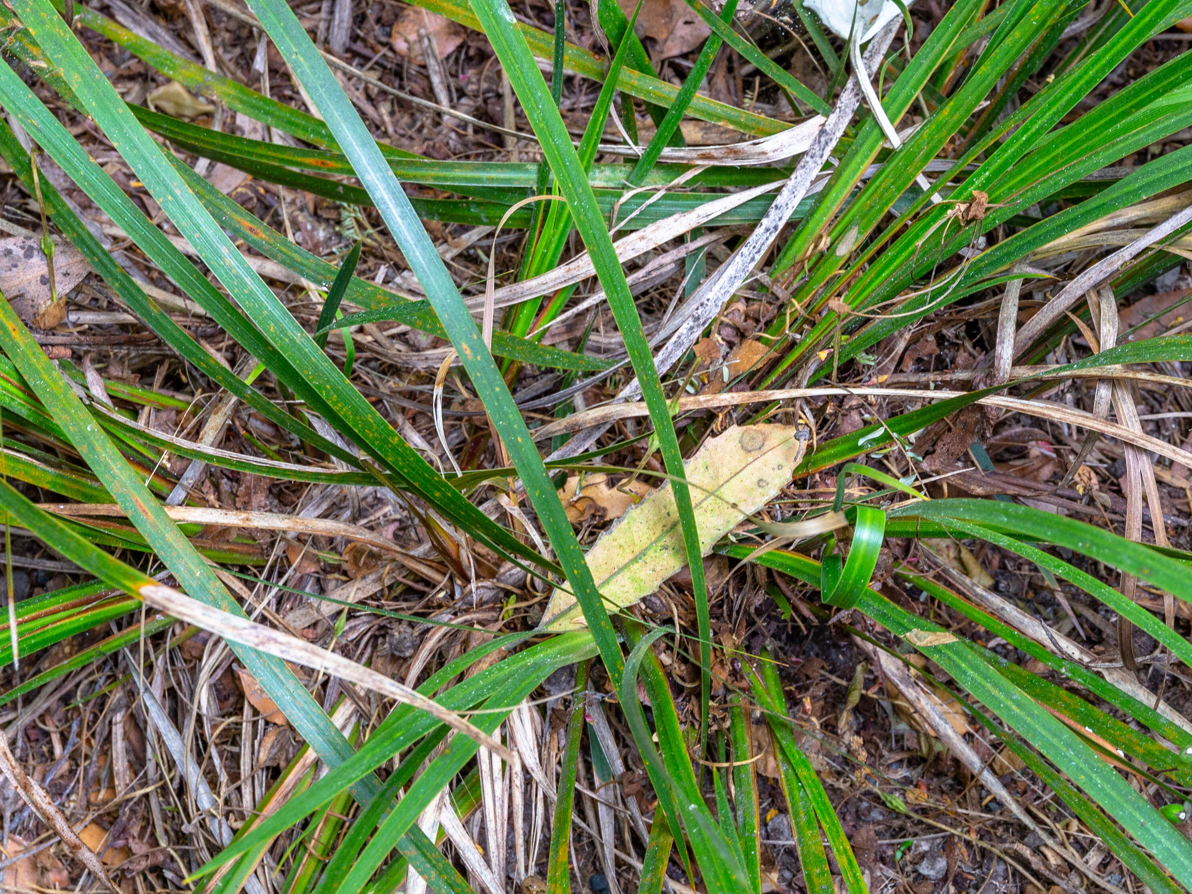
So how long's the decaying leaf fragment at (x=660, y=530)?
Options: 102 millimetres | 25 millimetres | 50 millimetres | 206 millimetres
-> 102 millimetres
